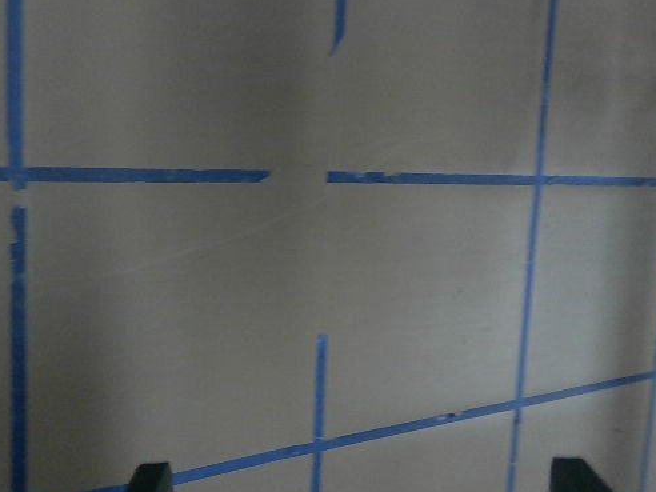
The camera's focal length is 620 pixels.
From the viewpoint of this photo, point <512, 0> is 59cm away.
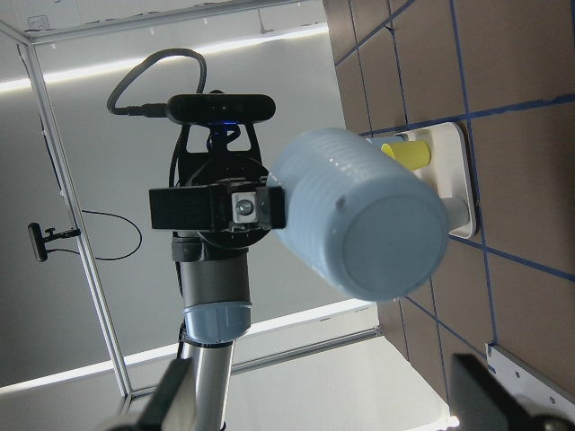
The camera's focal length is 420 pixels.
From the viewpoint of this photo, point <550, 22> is 51cm away.
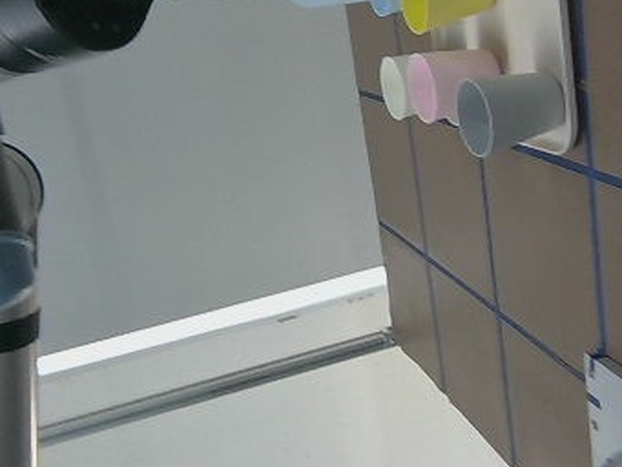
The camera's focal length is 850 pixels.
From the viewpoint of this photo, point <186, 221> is 218cm away.
